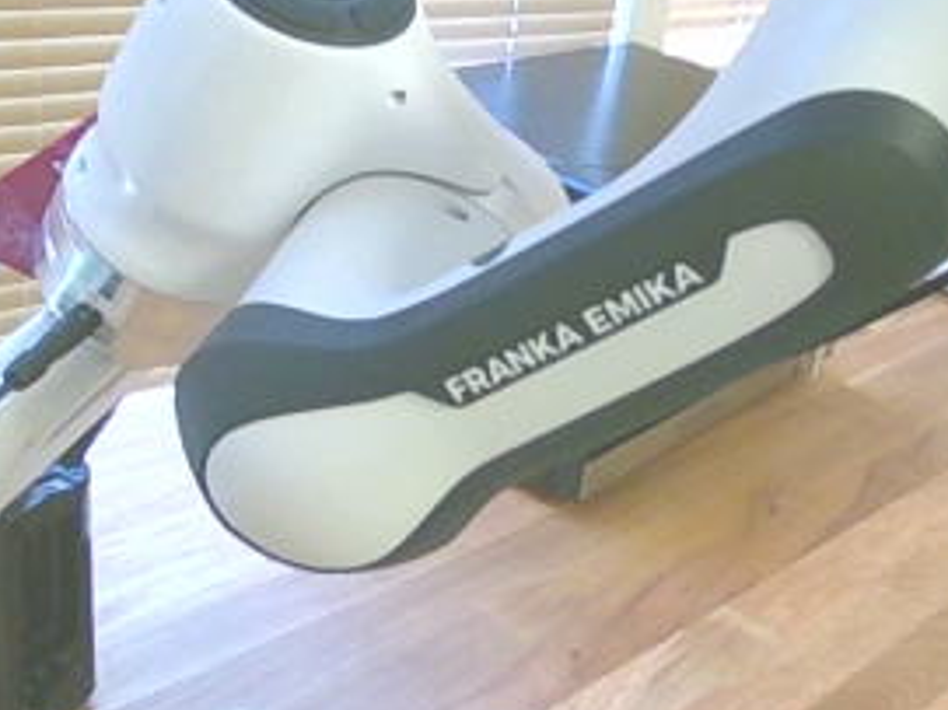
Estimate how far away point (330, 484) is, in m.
0.411
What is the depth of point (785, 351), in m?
0.368
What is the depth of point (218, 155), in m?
0.452
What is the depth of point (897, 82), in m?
0.337
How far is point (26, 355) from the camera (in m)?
0.502
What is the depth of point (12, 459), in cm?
51.2
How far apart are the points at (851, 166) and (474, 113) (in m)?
0.180
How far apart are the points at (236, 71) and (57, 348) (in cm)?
14.1
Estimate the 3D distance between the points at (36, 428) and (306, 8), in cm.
19.0
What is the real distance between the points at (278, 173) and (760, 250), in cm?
18.2
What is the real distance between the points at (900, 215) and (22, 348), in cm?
33.5
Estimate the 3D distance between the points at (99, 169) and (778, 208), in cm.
26.0
